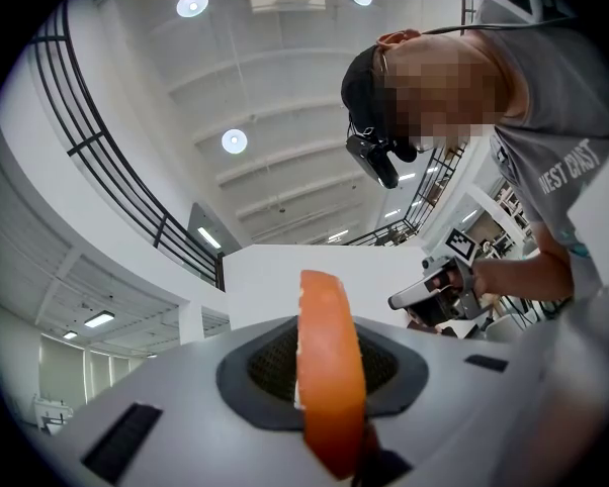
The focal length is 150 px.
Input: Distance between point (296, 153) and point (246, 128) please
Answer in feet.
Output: Approximately 5.8 feet.
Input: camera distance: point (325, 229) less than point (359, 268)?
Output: No.
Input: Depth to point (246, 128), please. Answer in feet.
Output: Approximately 11.8 feet.
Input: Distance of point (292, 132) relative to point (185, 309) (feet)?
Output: Approximately 16.9 feet.
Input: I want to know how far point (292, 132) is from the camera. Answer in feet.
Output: Approximately 13.6 feet.
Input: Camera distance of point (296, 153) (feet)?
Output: Approximately 15.3 feet.
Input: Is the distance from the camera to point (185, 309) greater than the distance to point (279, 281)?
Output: No.
